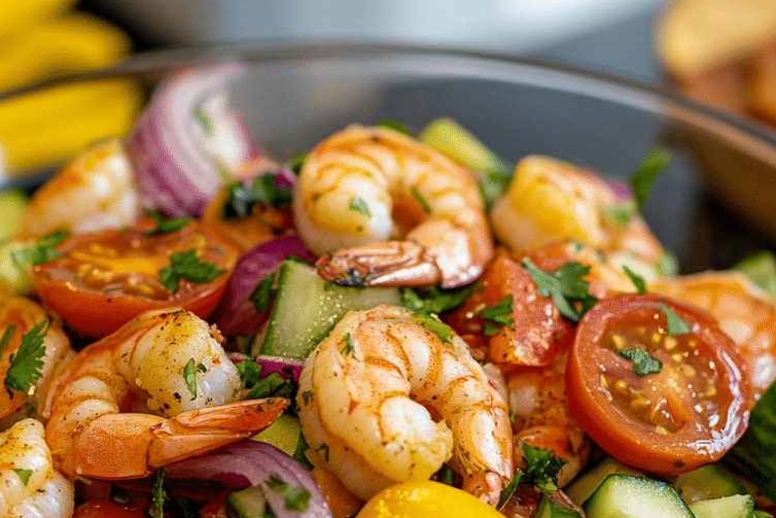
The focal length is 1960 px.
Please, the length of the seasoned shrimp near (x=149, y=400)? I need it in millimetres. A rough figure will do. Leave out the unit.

50

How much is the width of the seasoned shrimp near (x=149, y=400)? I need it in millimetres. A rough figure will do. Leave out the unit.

31

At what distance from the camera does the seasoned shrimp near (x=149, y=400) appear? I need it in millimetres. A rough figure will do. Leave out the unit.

414

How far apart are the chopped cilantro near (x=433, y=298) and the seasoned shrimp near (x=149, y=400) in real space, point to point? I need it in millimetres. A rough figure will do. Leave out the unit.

75

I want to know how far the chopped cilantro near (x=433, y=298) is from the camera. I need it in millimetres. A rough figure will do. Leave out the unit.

450

